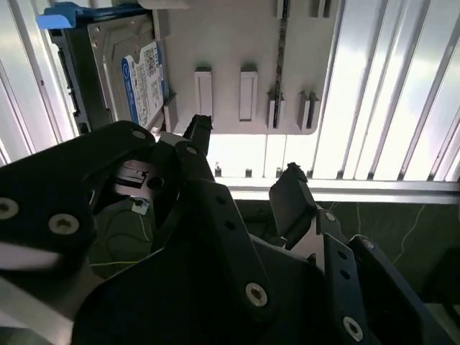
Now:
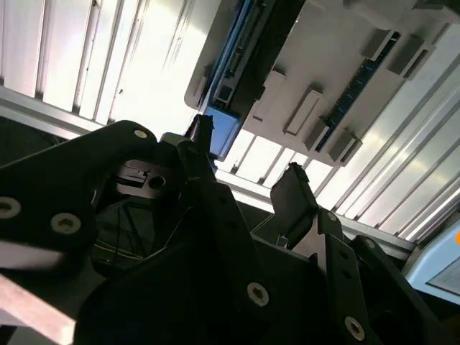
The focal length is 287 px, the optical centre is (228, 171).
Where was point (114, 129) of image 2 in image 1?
on the gripper
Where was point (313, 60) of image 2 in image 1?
[231, 44]
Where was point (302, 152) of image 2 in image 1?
[268, 133]
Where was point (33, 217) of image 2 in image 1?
on the gripper
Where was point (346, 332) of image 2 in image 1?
on the gripper
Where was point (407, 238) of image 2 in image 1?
[446, 178]
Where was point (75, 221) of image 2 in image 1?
on the gripper
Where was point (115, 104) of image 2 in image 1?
hidden
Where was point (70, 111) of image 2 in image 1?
hidden
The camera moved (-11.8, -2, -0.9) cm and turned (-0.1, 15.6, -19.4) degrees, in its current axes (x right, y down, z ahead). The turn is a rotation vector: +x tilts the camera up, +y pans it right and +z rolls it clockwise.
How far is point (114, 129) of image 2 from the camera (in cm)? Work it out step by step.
Same point in image 1: it moves with the camera, so can't triangulate
Estimated depth ≈ 9.7 cm
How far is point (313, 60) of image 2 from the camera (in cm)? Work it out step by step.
Same point in image 1: (231, 44)
Lens distortion: small
With the camera's turn undone = (231, 44) rotated by (0.1, -15.6, 19.4) degrees = (196, 37)
Parallax in x = 196 - 313 = -117 px
Pixels from centre = 196 - 228 = -32 px
Depth = (focal length * move right - pixels from centre * move ahead) / parallax = (287 * (-11.8) - (-32) * (-0.9)) / (-117) = (-3386.6 - 28.8) / (-117) = -3415.4 / (-117) = 29.2 cm
